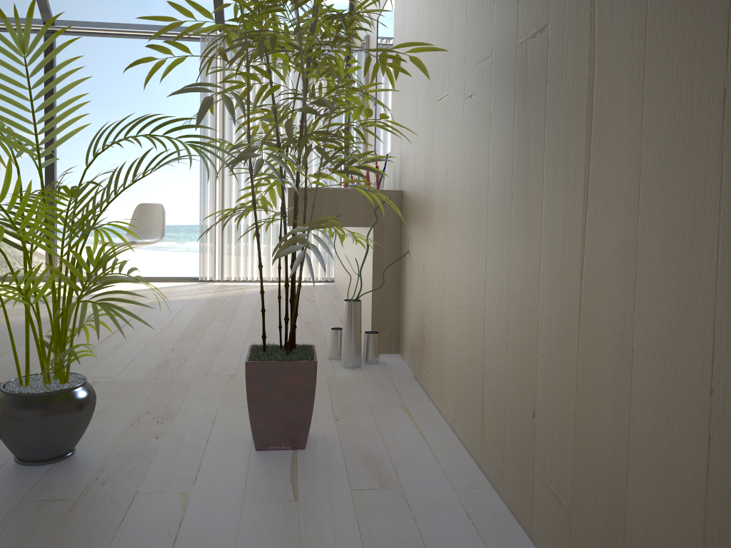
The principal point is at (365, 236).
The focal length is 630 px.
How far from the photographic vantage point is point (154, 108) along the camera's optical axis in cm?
1504

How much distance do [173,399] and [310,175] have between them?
3.71ft

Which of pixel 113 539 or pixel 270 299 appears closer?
pixel 113 539

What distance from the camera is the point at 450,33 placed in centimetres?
211

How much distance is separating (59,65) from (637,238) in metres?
1.40

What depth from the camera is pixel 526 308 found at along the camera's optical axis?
1.41 meters

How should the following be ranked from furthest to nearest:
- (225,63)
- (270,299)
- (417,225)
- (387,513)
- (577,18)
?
1. (225,63)
2. (270,299)
3. (417,225)
4. (387,513)
5. (577,18)

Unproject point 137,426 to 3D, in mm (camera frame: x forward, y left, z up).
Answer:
(1980, 715, -596)

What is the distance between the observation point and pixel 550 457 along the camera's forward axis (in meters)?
1.27

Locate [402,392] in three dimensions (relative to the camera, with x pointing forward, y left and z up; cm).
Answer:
(239, -14, -59)

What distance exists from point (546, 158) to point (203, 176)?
4347 mm

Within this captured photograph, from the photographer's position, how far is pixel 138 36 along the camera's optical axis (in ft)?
17.2

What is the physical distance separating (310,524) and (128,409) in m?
1.00

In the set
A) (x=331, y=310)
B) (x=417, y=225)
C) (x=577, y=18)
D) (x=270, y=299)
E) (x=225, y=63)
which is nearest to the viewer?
(x=577, y=18)

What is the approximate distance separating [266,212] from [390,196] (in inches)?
39.3

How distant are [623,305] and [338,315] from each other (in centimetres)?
307

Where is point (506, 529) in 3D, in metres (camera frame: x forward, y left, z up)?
(1.39, -0.31, -0.65)

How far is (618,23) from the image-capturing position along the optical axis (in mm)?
1030

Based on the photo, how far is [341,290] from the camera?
461 cm

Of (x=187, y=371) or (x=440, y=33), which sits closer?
(x=440, y=33)

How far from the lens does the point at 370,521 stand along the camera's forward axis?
4.66 ft

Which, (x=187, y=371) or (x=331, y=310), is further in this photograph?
(x=331, y=310)

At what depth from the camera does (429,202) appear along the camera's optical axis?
2.39 meters
